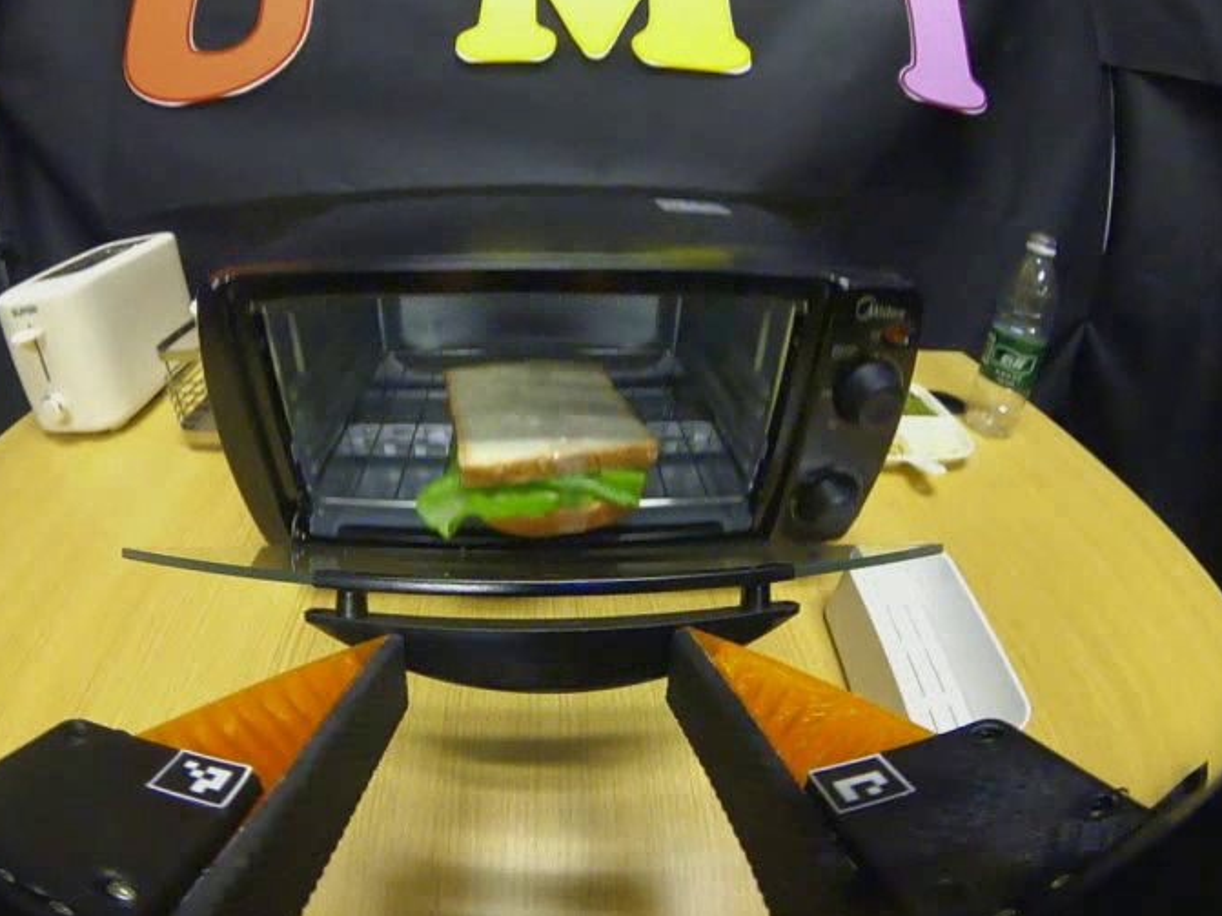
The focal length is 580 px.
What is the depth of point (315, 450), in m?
0.300
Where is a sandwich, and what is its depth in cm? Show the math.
Pixel: (554, 447)
Endpoints: (454, 448), (656, 448)
Size in the image = 656 - 454 = 202 px
Physical size ≈ 9.2 cm
Depth = focal length · physical size / size in the image = 580 · 9.2 / 202 = 26.4 cm
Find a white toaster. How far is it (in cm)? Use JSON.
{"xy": [93, 315], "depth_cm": 37.1}
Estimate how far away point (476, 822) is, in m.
0.170
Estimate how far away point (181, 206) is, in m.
0.563
